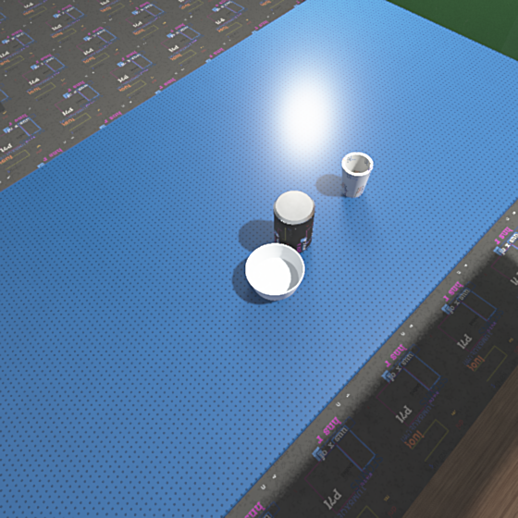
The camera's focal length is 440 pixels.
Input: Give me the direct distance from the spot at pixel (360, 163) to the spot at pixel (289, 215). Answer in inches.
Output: 9.0 inches.
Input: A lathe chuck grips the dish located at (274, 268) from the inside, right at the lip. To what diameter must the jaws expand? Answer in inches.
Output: 4.0 inches.
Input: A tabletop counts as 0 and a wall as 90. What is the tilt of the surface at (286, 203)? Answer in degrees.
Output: 0 deg.
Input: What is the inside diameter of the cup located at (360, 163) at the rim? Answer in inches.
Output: 2.0 inches.
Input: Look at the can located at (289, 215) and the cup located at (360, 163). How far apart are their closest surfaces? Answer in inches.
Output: 4.4 inches.
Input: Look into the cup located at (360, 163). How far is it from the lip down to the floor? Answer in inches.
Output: 2.9 inches.
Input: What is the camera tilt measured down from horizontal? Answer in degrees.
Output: 59 deg.
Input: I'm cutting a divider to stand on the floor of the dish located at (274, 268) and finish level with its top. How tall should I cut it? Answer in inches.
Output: 1.4 inches.
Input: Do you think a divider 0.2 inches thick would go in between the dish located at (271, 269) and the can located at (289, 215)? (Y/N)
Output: Y.
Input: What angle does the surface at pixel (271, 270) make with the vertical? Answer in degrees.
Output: 90 deg.
